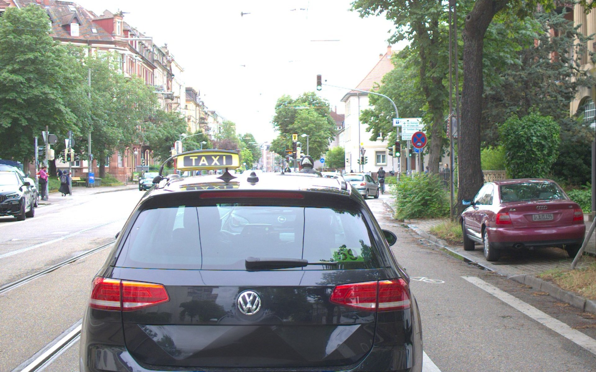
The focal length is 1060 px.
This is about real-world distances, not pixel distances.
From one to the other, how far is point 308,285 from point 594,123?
36246mm

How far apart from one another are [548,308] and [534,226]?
5468 mm

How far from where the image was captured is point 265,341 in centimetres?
484

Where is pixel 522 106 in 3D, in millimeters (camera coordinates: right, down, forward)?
(8044, -2672, 37772)

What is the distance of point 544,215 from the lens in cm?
1790

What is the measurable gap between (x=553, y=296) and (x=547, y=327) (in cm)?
286

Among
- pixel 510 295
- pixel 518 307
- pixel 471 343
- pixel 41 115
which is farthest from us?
pixel 41 115

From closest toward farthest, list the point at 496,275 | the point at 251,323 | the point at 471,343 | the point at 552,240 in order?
the point at 251,323 → the point at 471,343 → the point at 496,275 → the point at 552,240

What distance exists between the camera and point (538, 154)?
35596mm

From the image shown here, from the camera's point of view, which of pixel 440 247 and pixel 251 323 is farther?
pixel 440 247

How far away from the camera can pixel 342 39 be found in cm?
5840

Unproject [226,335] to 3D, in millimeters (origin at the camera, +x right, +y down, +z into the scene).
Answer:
(-319, 692, 4841)

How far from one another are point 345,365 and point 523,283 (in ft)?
36.3

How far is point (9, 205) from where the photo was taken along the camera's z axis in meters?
34.0

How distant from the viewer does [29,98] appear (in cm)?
7403

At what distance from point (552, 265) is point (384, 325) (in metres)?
13.4

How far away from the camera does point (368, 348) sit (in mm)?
4914

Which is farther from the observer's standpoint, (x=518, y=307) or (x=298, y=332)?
(x=518, y=307)

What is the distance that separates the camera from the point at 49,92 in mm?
74239

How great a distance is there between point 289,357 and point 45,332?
220 inches

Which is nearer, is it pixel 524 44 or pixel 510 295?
pixel 510 295

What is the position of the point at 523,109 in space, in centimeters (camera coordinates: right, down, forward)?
(805, -255, 3769)

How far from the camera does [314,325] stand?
480cm
